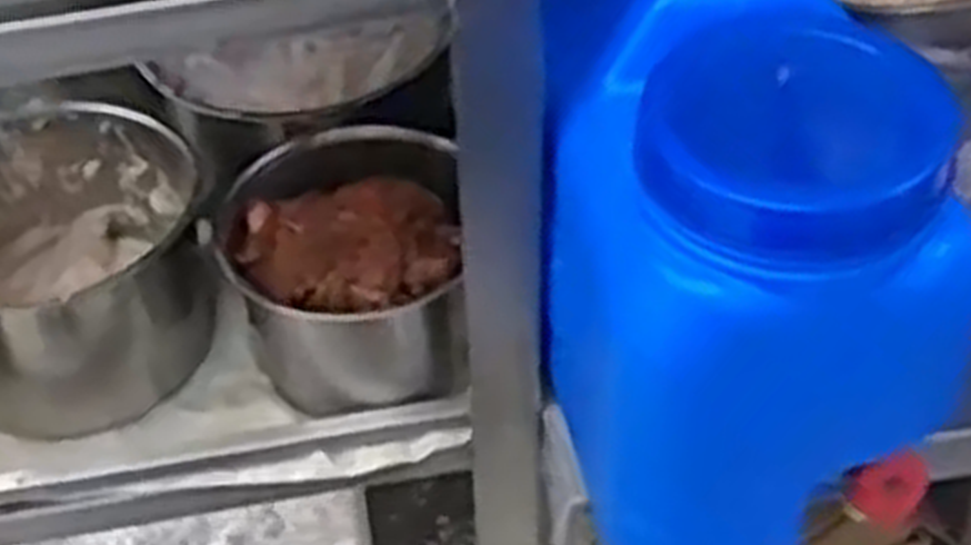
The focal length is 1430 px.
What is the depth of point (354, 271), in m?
0.764
